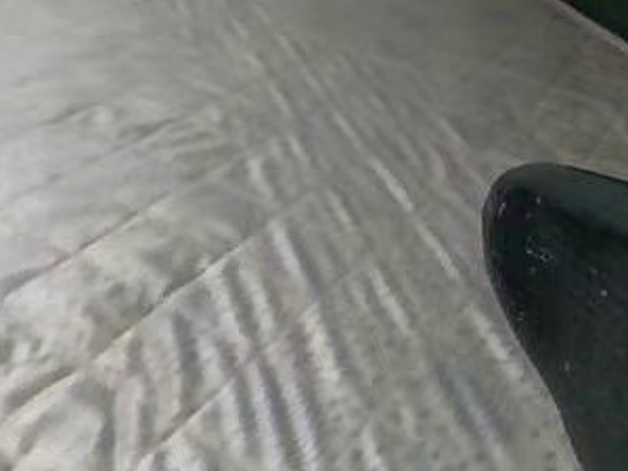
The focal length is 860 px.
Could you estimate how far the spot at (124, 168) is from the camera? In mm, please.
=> 835 mm, roughly.
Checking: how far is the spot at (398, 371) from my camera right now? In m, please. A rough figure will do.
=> The depth is 0.67 m.
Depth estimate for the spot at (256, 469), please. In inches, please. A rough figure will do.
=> That's 22 in.
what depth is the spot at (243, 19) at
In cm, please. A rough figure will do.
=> About 123 cm from the camera.
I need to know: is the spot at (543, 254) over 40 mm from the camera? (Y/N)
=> Y.
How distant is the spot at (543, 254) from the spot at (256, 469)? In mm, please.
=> It's about 498 mm.
